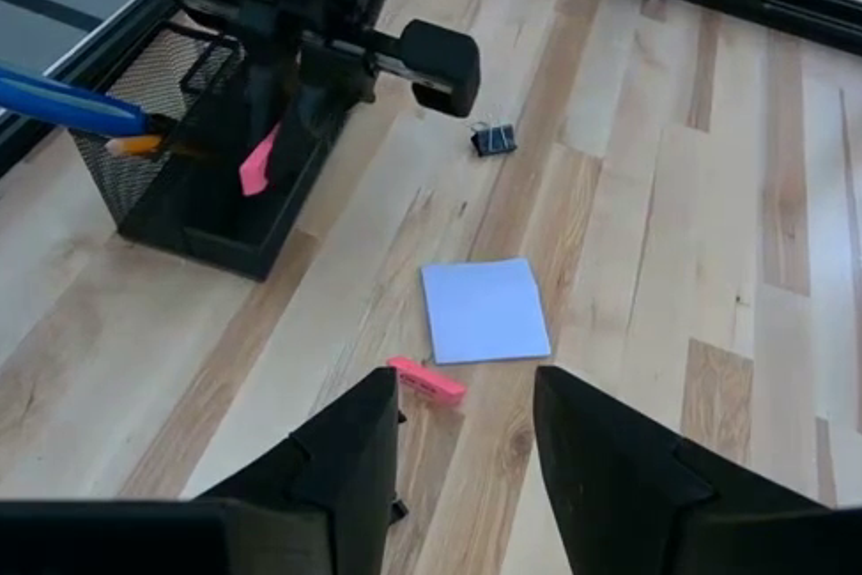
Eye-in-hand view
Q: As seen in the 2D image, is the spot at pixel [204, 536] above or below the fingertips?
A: Below.
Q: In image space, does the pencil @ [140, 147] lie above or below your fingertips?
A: Above.
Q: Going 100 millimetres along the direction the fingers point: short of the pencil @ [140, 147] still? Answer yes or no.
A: Yes.
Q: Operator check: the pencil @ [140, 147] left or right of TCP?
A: Left.
